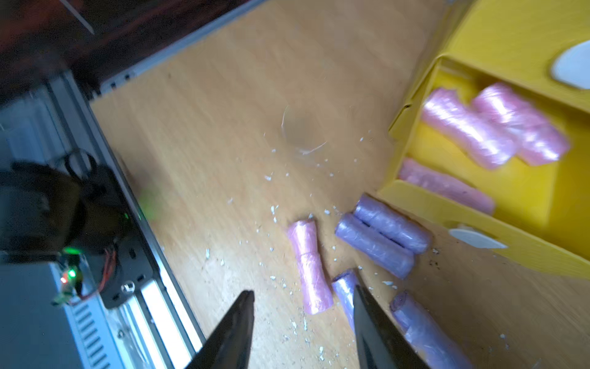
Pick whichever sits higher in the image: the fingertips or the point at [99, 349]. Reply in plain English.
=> In the image, the fingertips appear higher than the point at [99, 349].
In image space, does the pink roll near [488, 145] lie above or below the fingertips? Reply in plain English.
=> The pink roll near [488, 145] appears above the fingertips in the photo.
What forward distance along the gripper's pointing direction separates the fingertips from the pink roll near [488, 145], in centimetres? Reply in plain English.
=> In the pointing direction, the distance still to close between the jaws and the pink roll near [488, 145] is 15.7 centimetres.
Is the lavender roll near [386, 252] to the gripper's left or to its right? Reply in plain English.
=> Horizontally, the lavender roll near [386, 252] is offset from the gripper to the right.
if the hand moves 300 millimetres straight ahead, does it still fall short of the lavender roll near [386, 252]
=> nope
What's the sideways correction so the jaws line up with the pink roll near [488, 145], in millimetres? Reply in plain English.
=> To line the gripper up with the pink roll near [488, 145], it needs to move 205 millimetres right.
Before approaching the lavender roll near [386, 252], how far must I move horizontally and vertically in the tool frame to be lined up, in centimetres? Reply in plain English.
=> The sideways and vertical offset from the gripper's axis to the lavender roll near [386, 252] is 11.0 centimetres right and 10.6 centimetres down.
